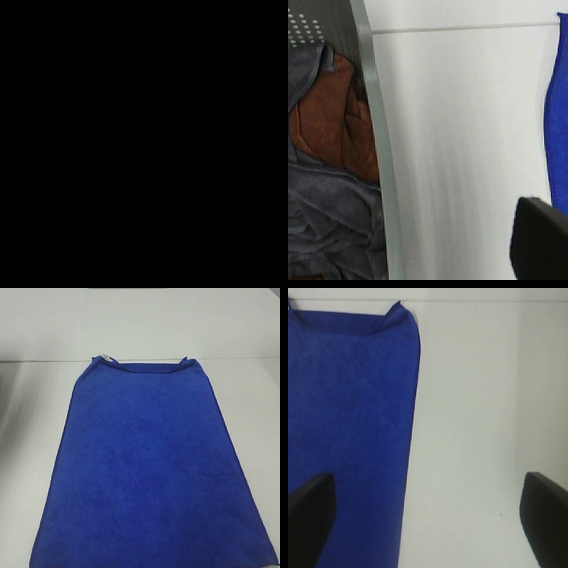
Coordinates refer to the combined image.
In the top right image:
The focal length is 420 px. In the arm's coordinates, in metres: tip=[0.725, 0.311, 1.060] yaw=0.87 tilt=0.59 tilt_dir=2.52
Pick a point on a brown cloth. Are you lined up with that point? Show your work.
Brown cloth: at (339, 125)
Spot straight below the gripper: (384, 220)
Offset right in the picture ≈ -0.044 m
Offset up in the picture ≈ 0.089 m
Picture right, in the arm's axes = (cos(yaw), sin(yaw)) = (cos(0.87), sin(0.87)) = (0.645, 0.764)
Picture up, in the arm's axes = (-sin(yaw), cos(yaw)) = (-0.764, 0.645)
Move = offset right * picture right + offset up * picture up = -0.044 * (0.645, 0.764) + 0.089 * (-0.764, 0.645) = (-0.096, 0.024) m
Target = tip + move = (0.725, 0.311) + (-0.096, 0.024) = (0.629, 0.335) m
Distance to move = sqrt((-0.096)^2 + 0.024^2) = 0.099 m
Lined up (within 0.02 m)? 0.099 >= 0.02, so no
